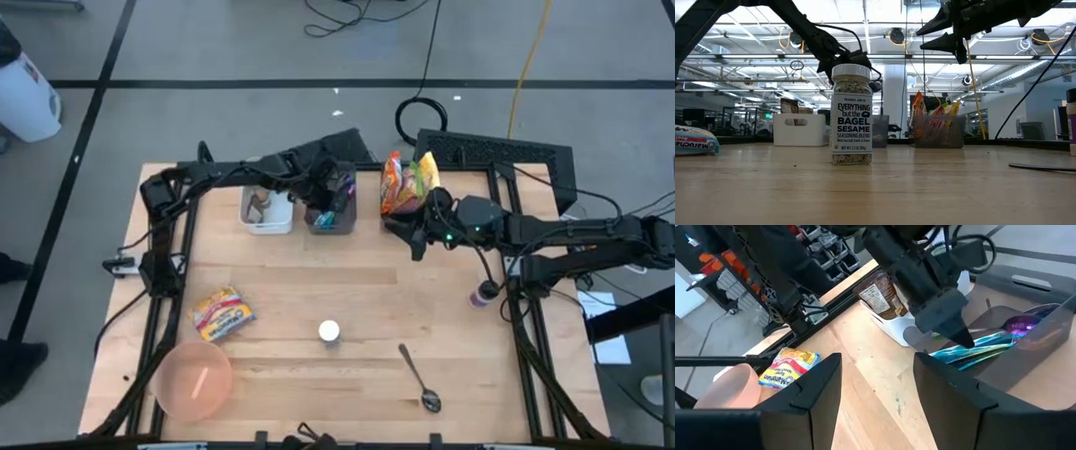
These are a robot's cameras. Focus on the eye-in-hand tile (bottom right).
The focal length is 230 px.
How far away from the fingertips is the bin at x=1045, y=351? 0.308m.
